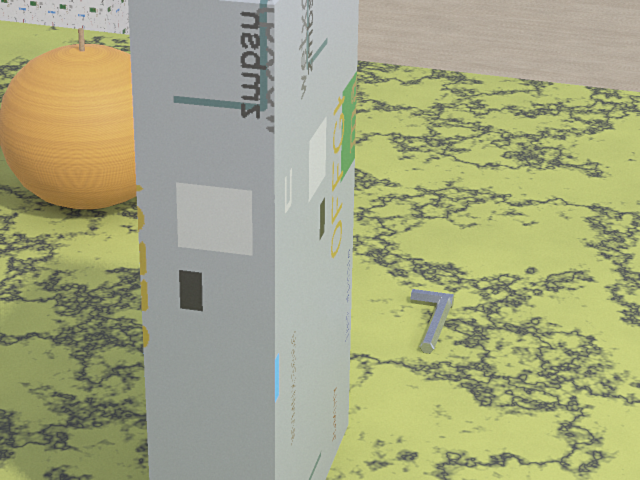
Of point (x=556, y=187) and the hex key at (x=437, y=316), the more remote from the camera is point (x=556, y=187).
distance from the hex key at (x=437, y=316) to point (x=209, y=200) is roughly 0.219 m
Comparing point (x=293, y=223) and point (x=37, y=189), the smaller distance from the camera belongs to point (x=293, y=223).
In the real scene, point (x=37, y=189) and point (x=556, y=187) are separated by 0.246 m, point to point.
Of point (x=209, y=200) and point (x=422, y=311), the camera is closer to point (x=209, y=200).
